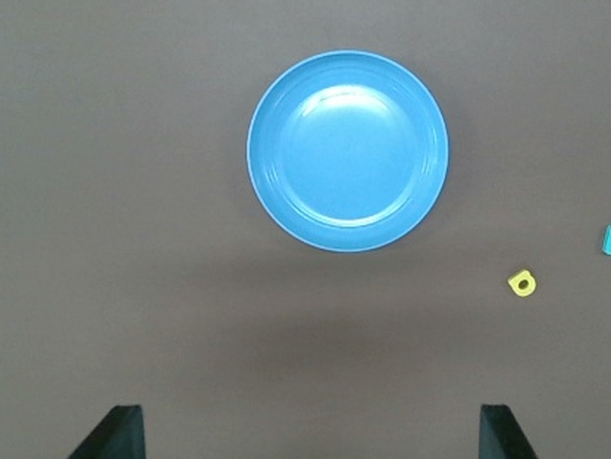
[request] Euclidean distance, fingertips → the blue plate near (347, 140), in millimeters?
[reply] 428mm
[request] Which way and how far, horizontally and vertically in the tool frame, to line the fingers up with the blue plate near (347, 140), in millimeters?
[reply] 7mm right / 88mm up
